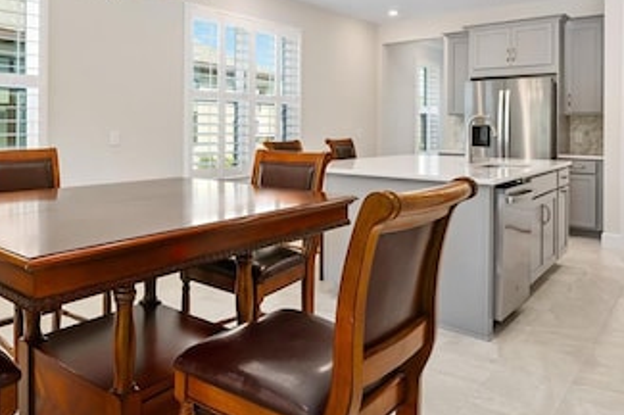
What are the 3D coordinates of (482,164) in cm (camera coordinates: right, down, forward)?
(120, -34, 405)

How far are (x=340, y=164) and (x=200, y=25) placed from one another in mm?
2176

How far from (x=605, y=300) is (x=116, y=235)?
3.69m

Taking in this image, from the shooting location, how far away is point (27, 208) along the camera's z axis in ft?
5.43

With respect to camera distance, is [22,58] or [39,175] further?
[22,58]

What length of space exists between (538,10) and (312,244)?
17.4 ft

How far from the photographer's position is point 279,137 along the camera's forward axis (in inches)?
242

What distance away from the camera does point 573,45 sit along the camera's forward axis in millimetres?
6101

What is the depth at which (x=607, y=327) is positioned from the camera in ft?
11.5

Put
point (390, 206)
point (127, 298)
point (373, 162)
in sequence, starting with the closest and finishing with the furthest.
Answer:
point (390, 206) → point (127, 298) → point (373, 162)

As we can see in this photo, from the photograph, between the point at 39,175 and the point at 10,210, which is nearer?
the point at 10,210

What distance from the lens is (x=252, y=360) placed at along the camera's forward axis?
129cm

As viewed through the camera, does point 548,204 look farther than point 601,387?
Yes

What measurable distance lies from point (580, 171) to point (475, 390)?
4.19 metres

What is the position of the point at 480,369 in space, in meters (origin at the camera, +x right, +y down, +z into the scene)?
(0.78, 0.76, 2.84)

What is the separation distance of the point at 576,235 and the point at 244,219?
559 cm

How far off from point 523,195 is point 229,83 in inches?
120

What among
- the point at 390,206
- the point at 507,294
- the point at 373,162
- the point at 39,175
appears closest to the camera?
the point at 390,206

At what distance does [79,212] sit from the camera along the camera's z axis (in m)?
1.62

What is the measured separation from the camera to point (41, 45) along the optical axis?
3481 mm

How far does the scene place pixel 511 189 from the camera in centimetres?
334

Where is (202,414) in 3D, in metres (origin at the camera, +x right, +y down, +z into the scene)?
(-0.37, 0.66, 1.78)

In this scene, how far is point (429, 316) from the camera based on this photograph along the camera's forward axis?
1.47 meters
